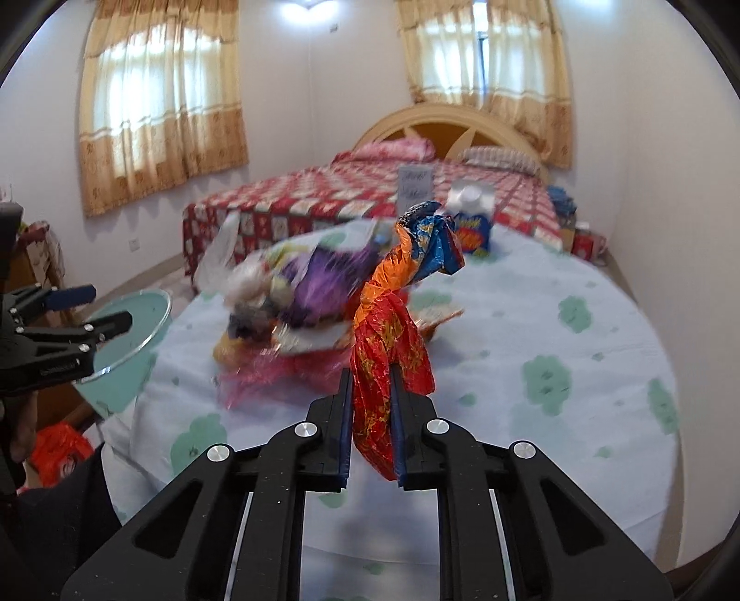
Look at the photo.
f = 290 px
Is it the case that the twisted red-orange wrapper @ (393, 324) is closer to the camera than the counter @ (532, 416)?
yes
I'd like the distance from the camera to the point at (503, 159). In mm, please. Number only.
1760
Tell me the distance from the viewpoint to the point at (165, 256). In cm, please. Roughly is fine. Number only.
192
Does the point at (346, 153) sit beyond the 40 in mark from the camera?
yes
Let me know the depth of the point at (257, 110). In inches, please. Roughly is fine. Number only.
85
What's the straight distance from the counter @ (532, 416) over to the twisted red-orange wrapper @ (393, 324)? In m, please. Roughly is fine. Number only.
0.14
